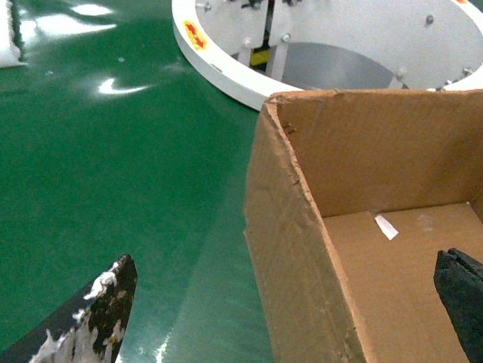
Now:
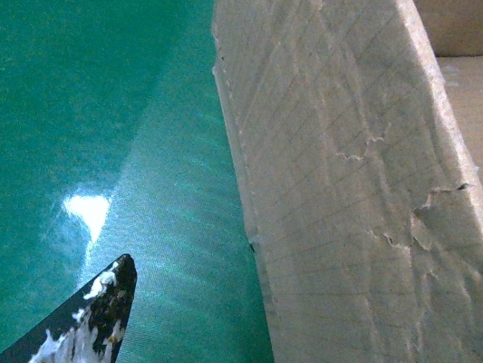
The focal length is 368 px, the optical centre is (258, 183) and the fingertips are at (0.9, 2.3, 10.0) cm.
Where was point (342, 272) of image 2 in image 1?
out of view
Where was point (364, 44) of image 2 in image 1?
[318, 257]
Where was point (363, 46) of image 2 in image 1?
[318, 258]
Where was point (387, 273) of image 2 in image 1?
out of view
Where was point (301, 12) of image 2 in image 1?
[292, 230]
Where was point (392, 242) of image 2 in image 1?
[341, 356]
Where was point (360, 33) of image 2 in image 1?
[315, 251]
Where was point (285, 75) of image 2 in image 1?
[288, 259]
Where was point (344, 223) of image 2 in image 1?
[322, 347]
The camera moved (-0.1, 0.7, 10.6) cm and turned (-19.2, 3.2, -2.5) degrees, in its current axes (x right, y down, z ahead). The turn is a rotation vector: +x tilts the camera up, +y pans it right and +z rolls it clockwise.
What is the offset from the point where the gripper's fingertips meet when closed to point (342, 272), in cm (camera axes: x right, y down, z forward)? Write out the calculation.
Match in image 1: out of view, so can't triangulate
Estimated depth ≈ 10.9 cm
Right of the camera = (x - centre x) × depth / focal length = (342 - 258) × 10.9 / 368 = 2.5 cm
Down from the camera = (y - centre y) × depth / focal length = (272 - 183) × 10.9 / 368 = 2.6 cm
From the fingertips = (right, down, depth) - fingertips = (2.5, 2.6, 10.9) - (0.9, 2.3, 10.0) = (1.6, 0.3, 0.9) cm
Is that point where the fingertips would close? maybe
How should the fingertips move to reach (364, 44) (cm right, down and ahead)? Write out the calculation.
Match in image 1: (318, 257)
Lens distortion: small
Corrected for the turn = (318, 257) rotated by (19.2, -3.2, 2.5) degrees = (296, 134)
Disparity in y = 134 - 44 = 90 px
Pixels from centre = 134 - 183 = -49 px
Depth = (focal length × move down - pixels from centre × move ahead) / disparity = (368 × 0.7 - (-49) × 10.6) / 90 = (257.6 - (-519.4)) / 90 = 777 / 90 = 8.6 cm
Right of the camera = (x - centre x) × depth / focal length = (364 - 258) × 8.6 / 368 = 2.5 cm
Down from the camera = (y - centre y) × depth / focal length = (44 - 183) × 8.6 / 368 = -3.2 cm
From the fingertips = (right, down, depth) - fingertips = (2.5, -3.2, 8.6) - (0.9, 2.3, 10.0) = (1.6, -5.5, -1.4) cm
Is that point where the fingertips would close? no
